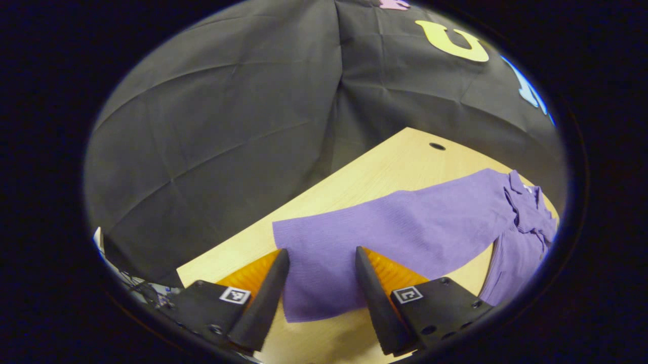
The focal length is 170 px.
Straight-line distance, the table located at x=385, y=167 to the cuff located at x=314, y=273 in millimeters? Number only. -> 247
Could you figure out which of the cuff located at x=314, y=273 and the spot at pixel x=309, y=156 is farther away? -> spot at pixel x=309, y=156
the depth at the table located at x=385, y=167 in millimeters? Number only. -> 296
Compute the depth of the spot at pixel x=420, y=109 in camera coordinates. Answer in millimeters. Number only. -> 564
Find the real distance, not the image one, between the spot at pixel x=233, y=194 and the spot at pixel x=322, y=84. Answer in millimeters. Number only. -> 784
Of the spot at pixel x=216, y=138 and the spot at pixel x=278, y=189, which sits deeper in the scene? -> spot at pixel x=278, y=189
